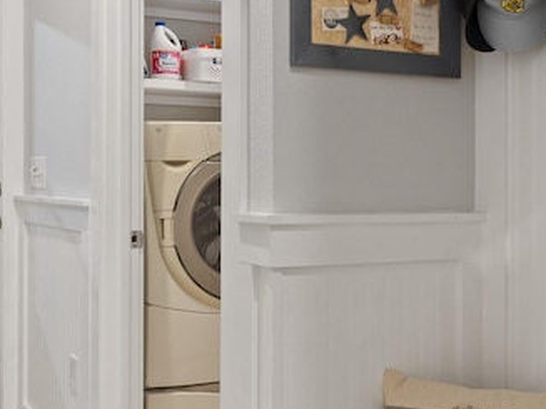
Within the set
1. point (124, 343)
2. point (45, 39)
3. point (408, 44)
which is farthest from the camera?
point (45, 39)

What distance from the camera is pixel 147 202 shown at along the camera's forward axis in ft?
9.08

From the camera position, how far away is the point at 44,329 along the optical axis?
3173 mm

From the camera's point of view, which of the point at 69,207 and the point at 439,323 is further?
the point at 69,207

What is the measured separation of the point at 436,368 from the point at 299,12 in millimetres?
904

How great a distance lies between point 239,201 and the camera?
1.83 m

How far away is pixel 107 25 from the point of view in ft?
8.51

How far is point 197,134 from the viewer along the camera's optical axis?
112 inches

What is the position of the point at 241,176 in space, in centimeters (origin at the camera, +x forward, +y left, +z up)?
(182, 7, 6)

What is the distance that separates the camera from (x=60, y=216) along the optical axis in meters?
2.92

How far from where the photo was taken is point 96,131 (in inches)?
103

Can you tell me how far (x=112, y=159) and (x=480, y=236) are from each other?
1197 millimetres

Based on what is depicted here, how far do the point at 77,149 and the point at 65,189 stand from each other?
7.7 inches

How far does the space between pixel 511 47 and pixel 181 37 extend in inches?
63.6

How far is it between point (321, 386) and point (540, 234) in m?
0.61

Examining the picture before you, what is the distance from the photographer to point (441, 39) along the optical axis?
197cm

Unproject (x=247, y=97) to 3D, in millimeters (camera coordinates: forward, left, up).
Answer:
(1818, 57, 241)

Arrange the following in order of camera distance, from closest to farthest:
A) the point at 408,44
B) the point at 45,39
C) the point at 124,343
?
the point at 408,44 < the point at 124,343 < the point at 45,39

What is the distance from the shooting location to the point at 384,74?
6.26 ft

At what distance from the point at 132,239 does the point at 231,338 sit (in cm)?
88

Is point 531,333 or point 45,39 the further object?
point 45,39

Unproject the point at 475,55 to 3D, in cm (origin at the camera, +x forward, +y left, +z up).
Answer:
(205, -50, 37)

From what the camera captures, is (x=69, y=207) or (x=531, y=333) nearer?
(x=531, y=333)
